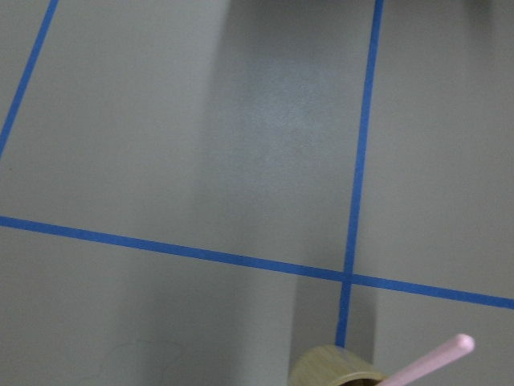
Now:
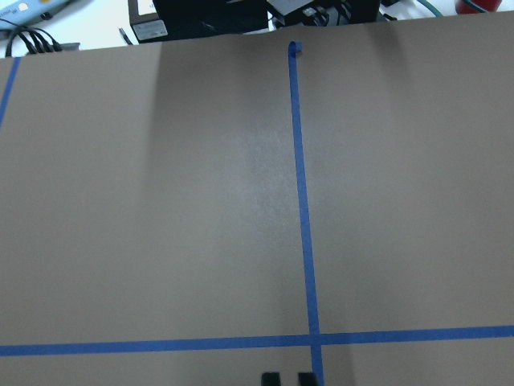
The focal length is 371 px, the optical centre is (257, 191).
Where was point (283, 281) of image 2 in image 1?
[328, 220]
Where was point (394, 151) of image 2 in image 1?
[460, 118]
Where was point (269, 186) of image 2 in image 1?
[330, 125]
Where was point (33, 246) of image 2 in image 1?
[82, 132]
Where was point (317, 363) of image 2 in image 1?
[345, 299]
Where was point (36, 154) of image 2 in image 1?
[92, 36]
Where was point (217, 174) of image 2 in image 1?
[280, 101]
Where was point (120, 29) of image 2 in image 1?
out of view
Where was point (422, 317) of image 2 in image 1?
[448, 278]
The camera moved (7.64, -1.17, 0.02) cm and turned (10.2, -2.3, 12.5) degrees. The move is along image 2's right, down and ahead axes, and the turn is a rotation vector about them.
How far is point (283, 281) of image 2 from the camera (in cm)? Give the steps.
Same point in image 1: (328, 220)
Lens distortion: small
With the camera's turn undone = (328, 220) rotated by (-10.2, 2.3, -12.5) degrees = (358, 270)
Disparity in x = 358 − 283 = 75 px
Pixels from centre = 358 − 257 = 101 px
Depth = (focal length × move right − pixels from centre × move ahead) ÷ disparity = (371 × 7.64 − 101 × 0.02) ÷ 75 = (2834.44 − 2.02) ÷ 75 = 2832.42 ÷ 75 = 37.8 cm
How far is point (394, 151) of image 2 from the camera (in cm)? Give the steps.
Same point in image 1: (460, 118)
Lens distortion: small
With the camera's turn undone = (460, 118) rotated by (-10.2, 2.3, -12.5) degrees = (460, 140)
Disparity in x = 460 − 394 = 66 px
Pixels from centre = 460 − 257 = 203 px
Depth = (focal length × move right − pixels from centre × move ahead) ÷ disparity = (371 × 7.64 − 203 × 0.02) ÷ 66 = (2834.44 − 4.06) ÷ 66 = 2830.38 ÷ 66 = 42.9 cm
